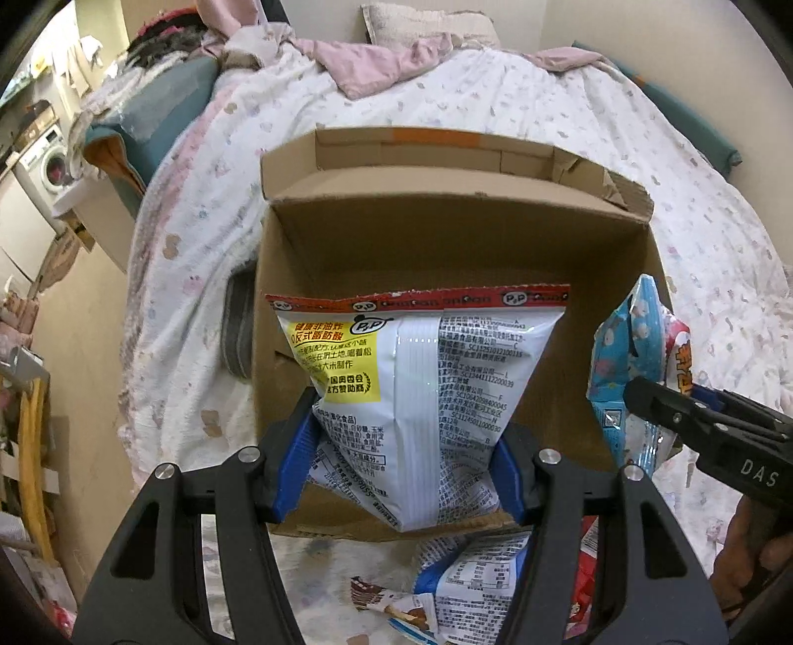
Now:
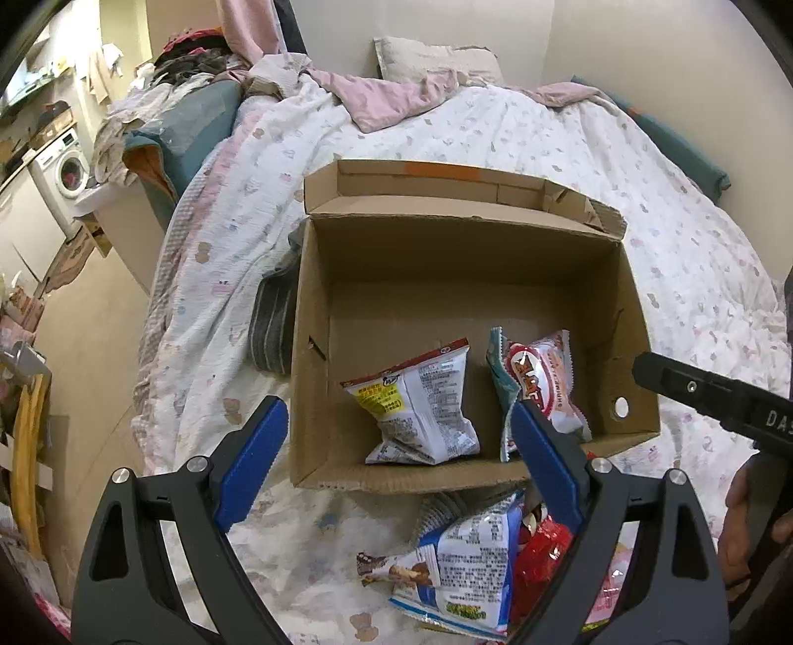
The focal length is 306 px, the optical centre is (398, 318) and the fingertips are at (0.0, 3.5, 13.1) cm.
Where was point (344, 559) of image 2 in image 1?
[337, 583]
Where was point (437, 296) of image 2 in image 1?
[433, 286]
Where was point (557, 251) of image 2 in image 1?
[576, 231]
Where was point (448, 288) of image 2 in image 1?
[447, 276]
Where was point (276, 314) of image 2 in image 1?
[248, 315]
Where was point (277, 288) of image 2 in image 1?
[246, 286]
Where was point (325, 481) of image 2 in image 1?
[304, 525]
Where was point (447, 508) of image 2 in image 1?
[449, 539]
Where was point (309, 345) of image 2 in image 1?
[276, 360]
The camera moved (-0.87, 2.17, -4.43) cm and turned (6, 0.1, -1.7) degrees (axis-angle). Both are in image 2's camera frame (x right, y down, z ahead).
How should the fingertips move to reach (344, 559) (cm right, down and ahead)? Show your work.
Same point in image 1: (337, 583)
Lens distortion: too large to triangulate
Depth: about 18.4 cm
Right of the camera: about -4.3 cm
Down from the camera: about 19.1 cm
From the fingertips = (right, down, depth) - fingertips = (-4.3, 19.1, 18.4) - (0.0, 3.5, 13.1) = (-4.3, 15.6, 5.3) cm
Between the fingers? no
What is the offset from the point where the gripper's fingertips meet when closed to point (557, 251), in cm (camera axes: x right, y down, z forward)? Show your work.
Same point in image 1: (576, 231)
Lens distortion: too large to triangulate
Depth: about 24.9 cm
Right of the camera: about 14.7 cm
Down from the camera: about -6.2 cm
From the fingertips = (right, down, depth) - fingertips = (14.7, -6.2, 24.9) - (0.0, 3.5, 13.1) = (14.7, -9.7, 11.8) cm
Between the fingers? no
